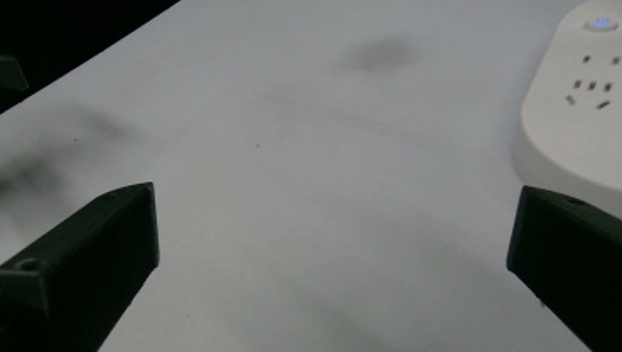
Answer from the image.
point 415,278 z-depth:
0.18 metres.
point 309,282 z-depth:
0.19 metres.
point 425,51 z-depth:
0.31 metres.
point 278,108 z-depth:
0.30 metres.
point 257,21 z-depth:
0.44 metres.
